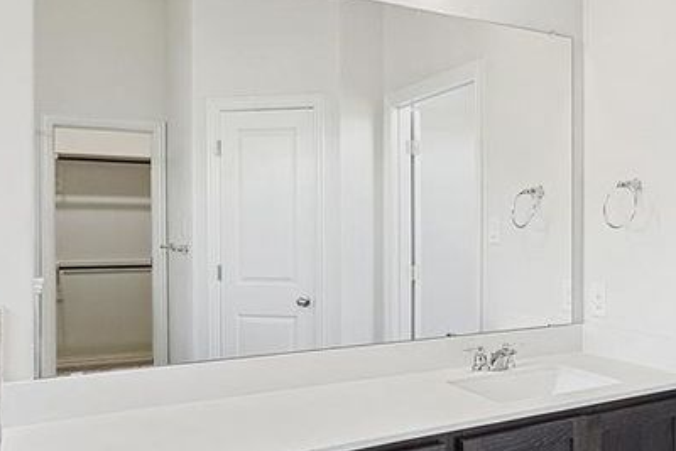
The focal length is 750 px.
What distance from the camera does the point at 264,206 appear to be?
2245mm

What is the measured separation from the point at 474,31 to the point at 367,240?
2.66 feet

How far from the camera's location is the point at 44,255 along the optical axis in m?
2.00

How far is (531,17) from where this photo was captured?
2595mm

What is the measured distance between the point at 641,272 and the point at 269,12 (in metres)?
1.43

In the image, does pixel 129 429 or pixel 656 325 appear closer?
pixel 129 429

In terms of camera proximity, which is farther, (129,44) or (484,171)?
(484,171)

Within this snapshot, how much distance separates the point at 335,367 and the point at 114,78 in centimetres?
100

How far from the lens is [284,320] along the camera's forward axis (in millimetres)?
2244

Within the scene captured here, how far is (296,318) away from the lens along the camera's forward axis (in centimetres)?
225

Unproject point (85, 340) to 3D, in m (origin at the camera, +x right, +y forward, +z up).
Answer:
(-0.61, 2.04, -0.29)

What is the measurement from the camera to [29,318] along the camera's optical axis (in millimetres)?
1971

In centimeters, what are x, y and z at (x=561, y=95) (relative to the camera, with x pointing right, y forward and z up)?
(82, 264, 48)

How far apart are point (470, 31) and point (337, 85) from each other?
52cm

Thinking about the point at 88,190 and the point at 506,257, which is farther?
the point at 506,257

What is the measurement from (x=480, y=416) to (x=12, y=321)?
1.13 metres

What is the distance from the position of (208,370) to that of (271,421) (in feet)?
1.07

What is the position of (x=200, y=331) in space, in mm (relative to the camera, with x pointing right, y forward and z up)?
(-356, 2160, -290)

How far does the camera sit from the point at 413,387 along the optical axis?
7.28 feet

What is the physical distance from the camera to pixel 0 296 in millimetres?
1945

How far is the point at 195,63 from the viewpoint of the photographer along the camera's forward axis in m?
2.19
